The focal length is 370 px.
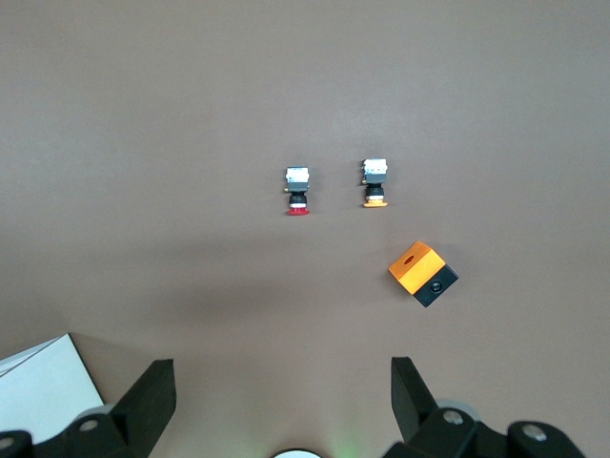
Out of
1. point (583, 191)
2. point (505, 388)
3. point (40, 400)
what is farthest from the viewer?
point (505, 388)

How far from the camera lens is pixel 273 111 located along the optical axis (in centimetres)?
60.4

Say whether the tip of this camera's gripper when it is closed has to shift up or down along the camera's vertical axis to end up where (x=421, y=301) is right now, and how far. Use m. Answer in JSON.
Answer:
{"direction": "down", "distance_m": 0.052}

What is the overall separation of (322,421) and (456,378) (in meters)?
0.260

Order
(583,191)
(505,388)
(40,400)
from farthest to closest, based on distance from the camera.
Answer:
1. (505,388)
2. (583,191)
3. (40,400)

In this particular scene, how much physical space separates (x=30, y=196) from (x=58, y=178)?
2.31 inches

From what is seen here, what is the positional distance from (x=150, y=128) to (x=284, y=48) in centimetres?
25.6

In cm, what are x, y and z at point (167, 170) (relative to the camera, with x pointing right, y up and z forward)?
(-23.5, 10.1, 61.9)

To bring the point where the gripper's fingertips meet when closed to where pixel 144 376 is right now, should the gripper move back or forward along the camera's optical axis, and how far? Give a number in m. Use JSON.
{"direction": "back", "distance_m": 0.018}

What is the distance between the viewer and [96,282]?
650mm

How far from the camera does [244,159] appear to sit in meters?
0.616

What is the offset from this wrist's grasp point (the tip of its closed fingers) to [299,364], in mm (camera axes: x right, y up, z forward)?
(-2, -185, 508)

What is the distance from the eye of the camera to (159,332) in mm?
664

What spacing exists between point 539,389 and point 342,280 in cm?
42.6

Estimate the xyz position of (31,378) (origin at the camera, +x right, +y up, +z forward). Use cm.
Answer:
(-42.0, -22.5, 55.7)

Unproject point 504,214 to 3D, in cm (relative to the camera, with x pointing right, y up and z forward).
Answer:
(33.8, 2.8, 62.7)

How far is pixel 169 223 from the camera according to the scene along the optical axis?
2.077 ft

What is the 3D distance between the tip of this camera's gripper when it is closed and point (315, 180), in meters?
0.480

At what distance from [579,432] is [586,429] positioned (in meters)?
0.013

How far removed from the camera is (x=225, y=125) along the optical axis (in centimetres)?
60.8

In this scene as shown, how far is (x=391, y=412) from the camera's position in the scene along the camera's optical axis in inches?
27.00

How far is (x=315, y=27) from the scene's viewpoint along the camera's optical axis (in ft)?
1.911

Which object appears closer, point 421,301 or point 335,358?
point 421,301

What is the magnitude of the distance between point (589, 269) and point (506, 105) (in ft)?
1.063

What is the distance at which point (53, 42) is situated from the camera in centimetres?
58.8

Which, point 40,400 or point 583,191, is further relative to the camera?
point 583,191

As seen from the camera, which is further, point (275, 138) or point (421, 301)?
point (275, 138)
